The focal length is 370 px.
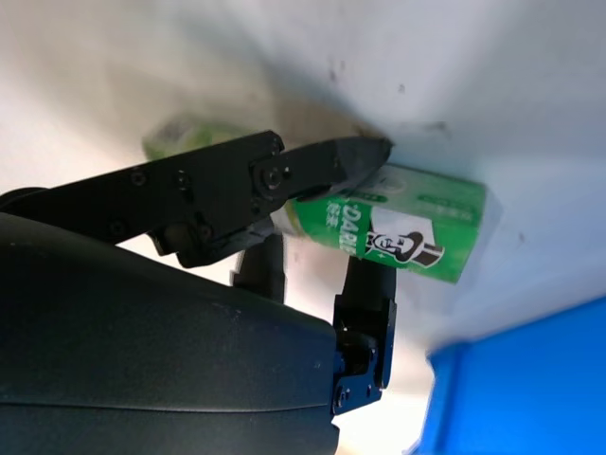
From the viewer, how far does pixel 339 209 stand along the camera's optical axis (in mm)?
130

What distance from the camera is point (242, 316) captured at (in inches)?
2.79

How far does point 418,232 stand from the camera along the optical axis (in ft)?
0.41

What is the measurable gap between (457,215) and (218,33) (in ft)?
0.35

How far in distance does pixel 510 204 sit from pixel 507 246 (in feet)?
0.09

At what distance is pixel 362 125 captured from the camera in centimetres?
14.6

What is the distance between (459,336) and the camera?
0.24 meters

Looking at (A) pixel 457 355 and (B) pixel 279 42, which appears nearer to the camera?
(B) pixel 279 42

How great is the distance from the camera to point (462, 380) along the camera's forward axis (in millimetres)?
220

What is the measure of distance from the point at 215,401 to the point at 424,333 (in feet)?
0.68

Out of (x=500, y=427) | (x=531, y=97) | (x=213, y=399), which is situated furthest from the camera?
(x=500, y=427)

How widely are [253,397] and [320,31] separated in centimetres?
11.4

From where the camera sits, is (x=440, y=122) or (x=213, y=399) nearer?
(x=213, y=399)

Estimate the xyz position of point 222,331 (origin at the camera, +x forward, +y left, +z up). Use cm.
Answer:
(6.7, 1.6, -1.9)

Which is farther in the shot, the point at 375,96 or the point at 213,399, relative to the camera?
the point at 375,96

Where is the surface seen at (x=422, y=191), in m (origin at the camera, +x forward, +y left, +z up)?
(0.137, -0.041, 0.014)

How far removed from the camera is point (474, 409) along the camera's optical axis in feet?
0.66

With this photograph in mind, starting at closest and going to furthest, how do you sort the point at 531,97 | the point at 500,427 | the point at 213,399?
1. the point at 213,399
2. the point at 531,97
3. the point at 500,427

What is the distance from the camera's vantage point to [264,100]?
0.497 ft

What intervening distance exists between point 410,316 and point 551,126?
14.3 cm

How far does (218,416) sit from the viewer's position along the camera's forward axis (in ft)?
0.22

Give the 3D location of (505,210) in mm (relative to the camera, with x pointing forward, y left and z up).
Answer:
(157, -82, 7)
